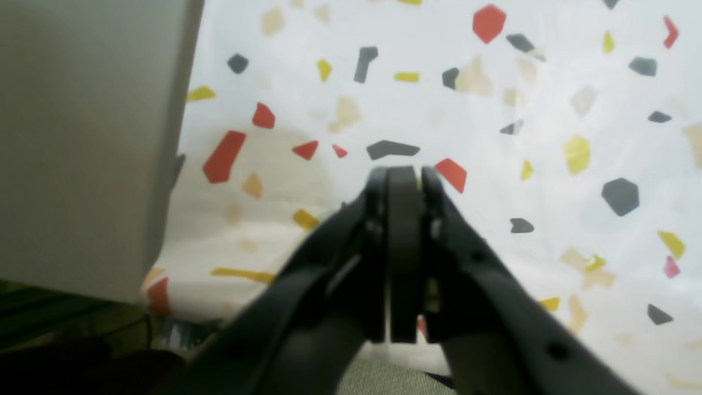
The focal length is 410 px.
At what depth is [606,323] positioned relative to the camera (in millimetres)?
144

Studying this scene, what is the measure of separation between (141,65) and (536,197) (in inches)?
6.50

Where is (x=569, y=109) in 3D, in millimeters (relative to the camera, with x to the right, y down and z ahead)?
(84, -34, 150)

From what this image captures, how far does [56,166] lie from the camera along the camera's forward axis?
18.4 centimetres

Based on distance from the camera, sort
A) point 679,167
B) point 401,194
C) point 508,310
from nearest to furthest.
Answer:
point 508,310
point 401,194
point 679,167

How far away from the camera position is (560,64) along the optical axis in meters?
0.15

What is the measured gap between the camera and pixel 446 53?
0.518 ft

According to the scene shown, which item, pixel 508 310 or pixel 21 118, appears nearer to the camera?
pixel 508 310

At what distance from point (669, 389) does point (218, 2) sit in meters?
0.23

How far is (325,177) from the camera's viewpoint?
163 mm

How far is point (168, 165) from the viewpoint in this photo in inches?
6.86

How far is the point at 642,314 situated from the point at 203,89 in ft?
0.62

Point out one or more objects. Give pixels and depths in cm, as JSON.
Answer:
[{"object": "grey panel", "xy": [46, 108], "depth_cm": 18.5}]

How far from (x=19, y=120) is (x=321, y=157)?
0.13 m

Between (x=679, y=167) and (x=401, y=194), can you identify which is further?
(x=679, y=167)

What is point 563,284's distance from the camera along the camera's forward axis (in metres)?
0.15

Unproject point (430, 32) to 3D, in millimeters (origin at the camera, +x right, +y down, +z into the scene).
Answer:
(31, -64, 159)

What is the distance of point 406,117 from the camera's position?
16.0cm
